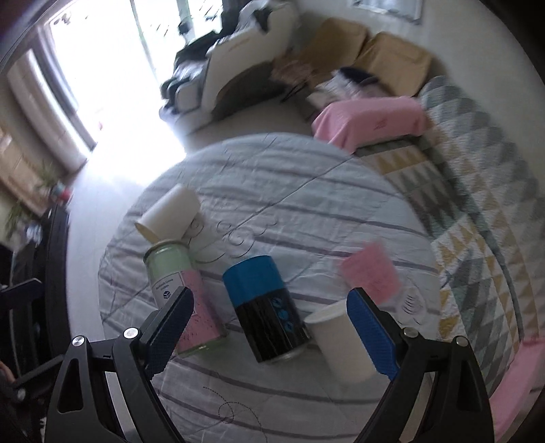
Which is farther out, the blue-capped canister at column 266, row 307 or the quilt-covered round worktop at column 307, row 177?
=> the quilt-covered round worktop
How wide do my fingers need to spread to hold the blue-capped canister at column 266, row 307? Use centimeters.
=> 6.1 cm
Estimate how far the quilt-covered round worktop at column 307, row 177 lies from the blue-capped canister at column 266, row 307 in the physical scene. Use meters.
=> 0.230 m
